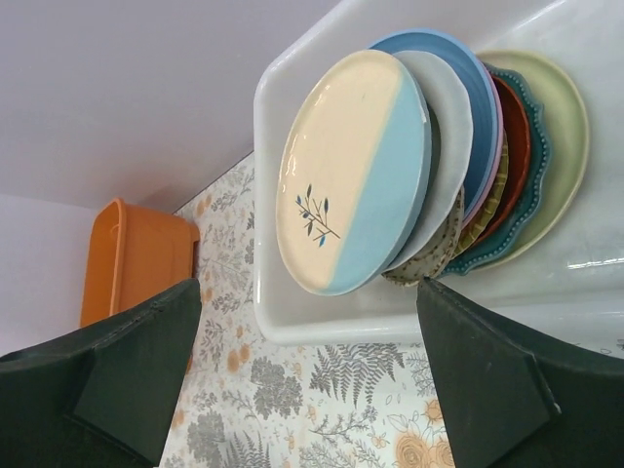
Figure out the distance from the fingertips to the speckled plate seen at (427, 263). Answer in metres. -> ~0.169 metres
